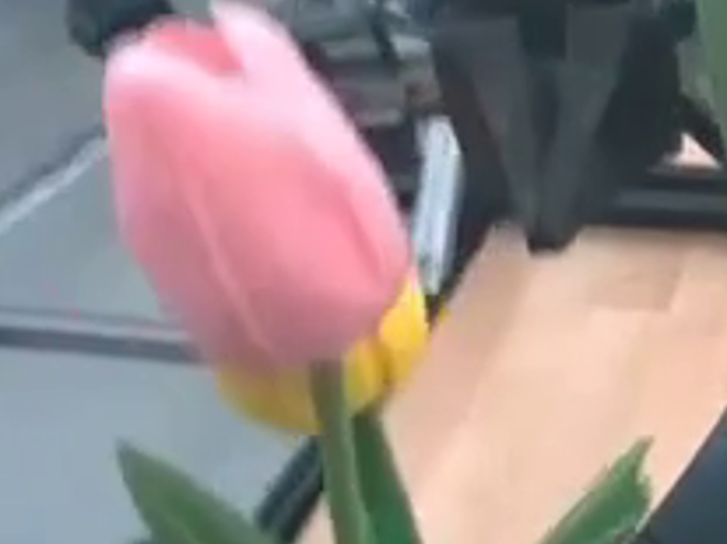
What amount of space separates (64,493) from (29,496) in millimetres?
52

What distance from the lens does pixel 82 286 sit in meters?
2.525

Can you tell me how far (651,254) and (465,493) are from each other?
0.259 m

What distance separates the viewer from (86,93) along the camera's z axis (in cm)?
350.2

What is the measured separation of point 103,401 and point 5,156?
3.996ft

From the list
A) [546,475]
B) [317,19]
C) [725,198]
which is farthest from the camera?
[725,198]

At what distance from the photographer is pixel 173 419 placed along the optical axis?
2.059 metres

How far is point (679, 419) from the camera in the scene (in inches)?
23.49

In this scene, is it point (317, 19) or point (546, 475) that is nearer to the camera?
point (317, 19)

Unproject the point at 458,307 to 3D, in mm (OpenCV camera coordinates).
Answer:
(62, 22, 734)

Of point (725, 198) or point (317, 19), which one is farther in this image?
point (725, 198)

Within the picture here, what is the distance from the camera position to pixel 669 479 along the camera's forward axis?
1.830ft

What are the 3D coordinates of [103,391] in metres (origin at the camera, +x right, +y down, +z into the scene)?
(-0.433, 0.209, 2.170)

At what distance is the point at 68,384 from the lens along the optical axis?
221.1 centimetres

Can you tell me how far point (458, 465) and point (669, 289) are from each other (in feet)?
0.670

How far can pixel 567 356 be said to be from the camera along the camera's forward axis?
26.27 inches

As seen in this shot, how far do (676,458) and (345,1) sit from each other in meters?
0.317

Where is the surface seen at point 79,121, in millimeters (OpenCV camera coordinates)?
(-722, -402, 3319)

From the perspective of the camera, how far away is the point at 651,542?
0.237ft

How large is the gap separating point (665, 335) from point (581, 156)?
377mm

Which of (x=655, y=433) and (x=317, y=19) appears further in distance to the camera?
(x=655, y=433)

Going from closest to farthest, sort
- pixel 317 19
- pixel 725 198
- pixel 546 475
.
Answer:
pixel 317 19 → pixel 546 475 → pixel 725 198

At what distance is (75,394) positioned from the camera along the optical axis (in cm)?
217.3
